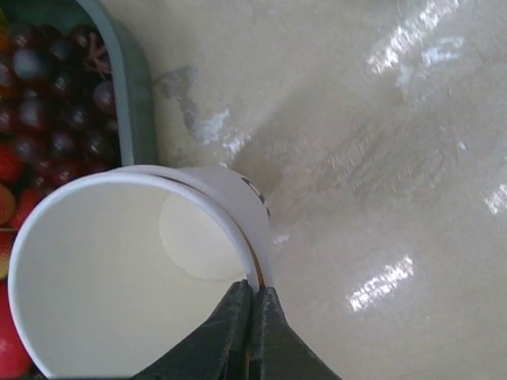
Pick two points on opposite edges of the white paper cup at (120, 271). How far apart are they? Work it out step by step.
Physical size ≈ 8.9 cm
Edge pixels: (9, 277), (269, 264)
Size in pixels = √((269 - 9)² + (277 - 264)²) = 260 px
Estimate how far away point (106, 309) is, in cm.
17.8
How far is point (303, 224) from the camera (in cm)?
31.5
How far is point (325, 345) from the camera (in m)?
0.338
